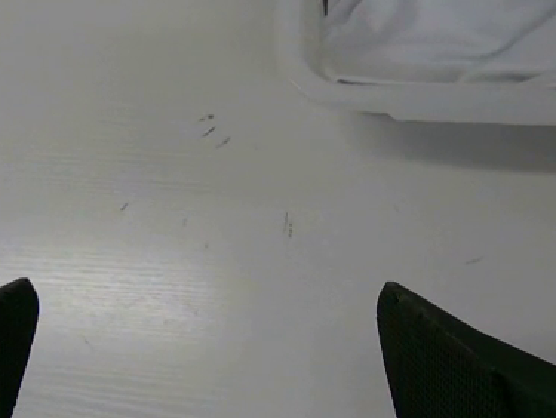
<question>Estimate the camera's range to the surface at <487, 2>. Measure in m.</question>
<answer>0.356 m</answer>
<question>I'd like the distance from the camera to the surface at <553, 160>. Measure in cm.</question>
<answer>39.0 cm</answer>
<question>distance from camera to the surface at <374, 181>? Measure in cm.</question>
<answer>39.7 cm</answer>
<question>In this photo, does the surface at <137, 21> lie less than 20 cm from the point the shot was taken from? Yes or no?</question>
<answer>No</answer>
